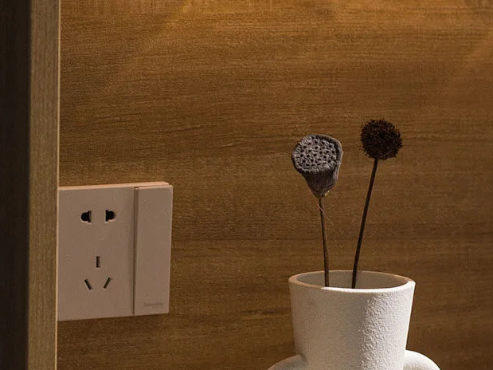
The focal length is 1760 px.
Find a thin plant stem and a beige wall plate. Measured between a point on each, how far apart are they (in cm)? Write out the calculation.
Thin plant stem: pixel (364, 224), depth ≈ 108.5 cm
Beige wall plate: pixel (113, 249), depth ≈ 115.5 cm
Offset in the image plane ≈ 15.8 cm
Depth offset = 115.5 - 108.5 = 7.0 cm
Total distance = √(offset in the image plane² + depth offset²) = √(15.8² + 7.0²) = 17.3 cm
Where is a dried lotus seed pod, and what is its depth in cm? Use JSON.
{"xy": [318, 161], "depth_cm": 103.8}
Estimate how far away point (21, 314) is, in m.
0.87
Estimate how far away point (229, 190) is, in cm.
118.5
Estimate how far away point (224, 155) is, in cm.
117.9
